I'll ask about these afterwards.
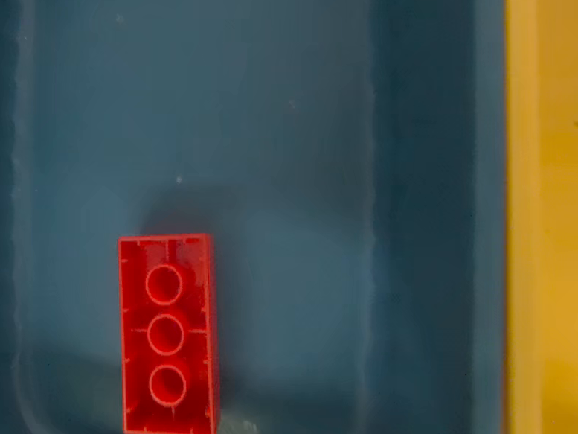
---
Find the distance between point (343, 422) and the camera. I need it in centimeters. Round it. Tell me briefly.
About 18 centimeters.
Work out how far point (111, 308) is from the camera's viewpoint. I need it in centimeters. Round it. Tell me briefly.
About 18 centimeters from the camera.
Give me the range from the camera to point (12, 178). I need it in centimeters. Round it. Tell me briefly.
About 18 centimeters from the camera.
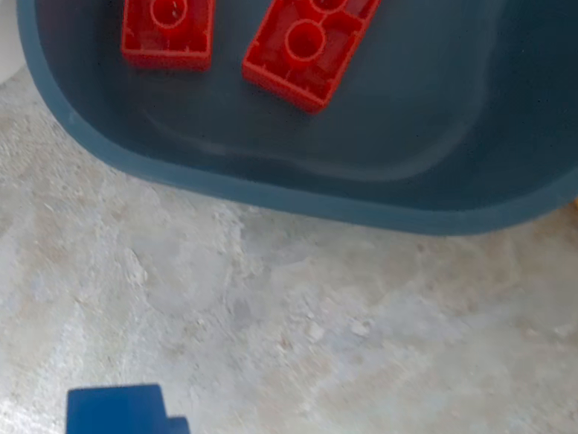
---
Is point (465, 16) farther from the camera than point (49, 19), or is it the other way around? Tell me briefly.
Looks like point (465, 16).
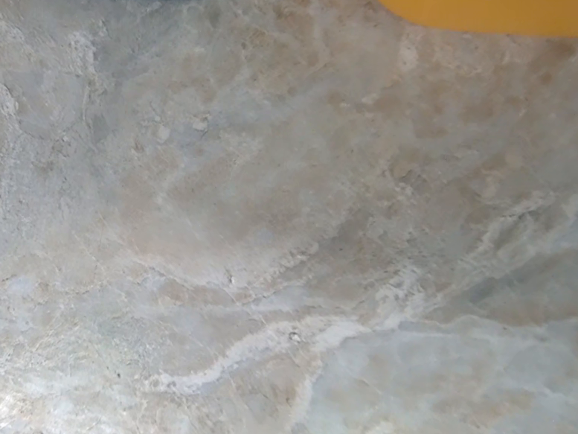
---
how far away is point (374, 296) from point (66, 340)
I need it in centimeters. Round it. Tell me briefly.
About 13 centimeters, straight-line.
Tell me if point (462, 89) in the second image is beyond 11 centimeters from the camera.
Yes.
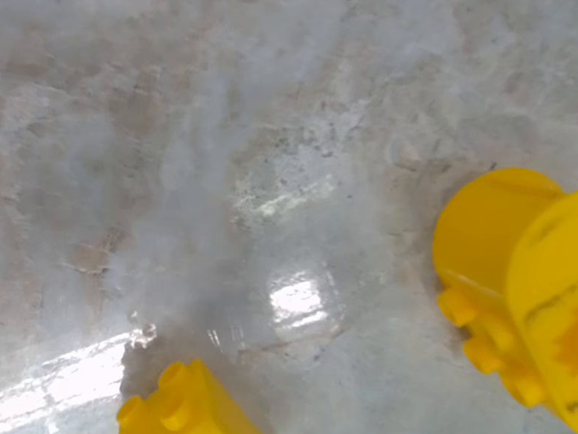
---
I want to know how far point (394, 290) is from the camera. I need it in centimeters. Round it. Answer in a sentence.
It's roughly 16 centimeters from the lens.
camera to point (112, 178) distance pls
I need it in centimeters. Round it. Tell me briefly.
Roughly 13 centimeters.
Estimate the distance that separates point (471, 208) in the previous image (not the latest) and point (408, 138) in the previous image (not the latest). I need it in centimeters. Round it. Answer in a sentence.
I get 3 centimeters.
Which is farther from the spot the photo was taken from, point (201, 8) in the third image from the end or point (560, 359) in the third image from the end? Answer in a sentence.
Point (560, 359) in the third image from the end, it's more distant.
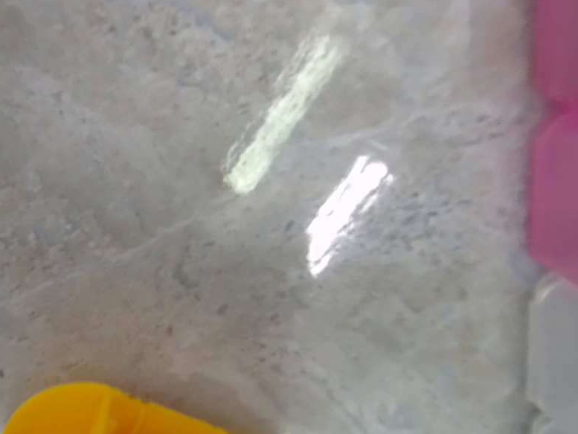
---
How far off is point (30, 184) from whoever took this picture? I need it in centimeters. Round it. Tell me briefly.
Estimated at 8 centimeters.
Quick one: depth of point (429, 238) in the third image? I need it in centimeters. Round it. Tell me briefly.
Depth: 22 centimeters.
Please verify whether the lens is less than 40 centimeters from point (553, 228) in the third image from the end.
Yes.
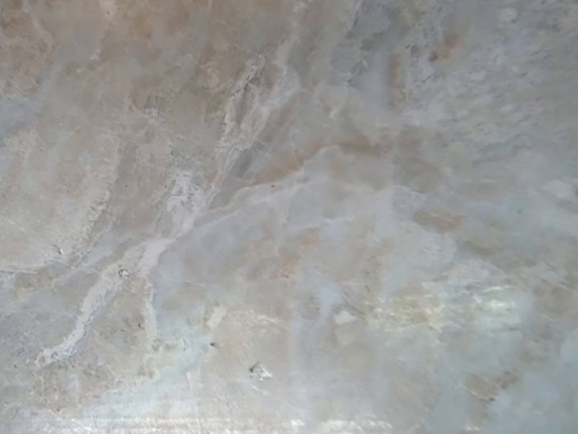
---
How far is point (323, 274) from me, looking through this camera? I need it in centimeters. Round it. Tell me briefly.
About 22 centimeters.
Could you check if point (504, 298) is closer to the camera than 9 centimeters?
No.
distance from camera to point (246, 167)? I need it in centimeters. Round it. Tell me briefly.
Roughly 22 centimeters.
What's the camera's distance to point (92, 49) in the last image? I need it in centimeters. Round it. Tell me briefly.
Around 22 centimeters.
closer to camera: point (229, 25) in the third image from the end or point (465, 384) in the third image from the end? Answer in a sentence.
That would be point (229, 25) in the third image from the end.
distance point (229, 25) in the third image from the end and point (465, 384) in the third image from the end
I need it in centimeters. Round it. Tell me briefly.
approx 12 centimeters
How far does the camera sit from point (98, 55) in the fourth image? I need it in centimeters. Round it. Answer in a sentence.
It's roughly 13 centimeters from the lens.
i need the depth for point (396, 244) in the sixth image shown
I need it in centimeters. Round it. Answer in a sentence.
It's roughly 22 centimeters from the lens.
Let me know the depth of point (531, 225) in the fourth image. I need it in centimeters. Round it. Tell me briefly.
Roughly 13 centimeters from the viewpoint.
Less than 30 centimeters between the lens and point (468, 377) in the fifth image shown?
Yes.
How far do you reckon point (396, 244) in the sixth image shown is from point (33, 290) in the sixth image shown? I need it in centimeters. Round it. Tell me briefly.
Around 17 centimeters, point to point.
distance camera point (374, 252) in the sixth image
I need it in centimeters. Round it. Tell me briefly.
22 centimeters.
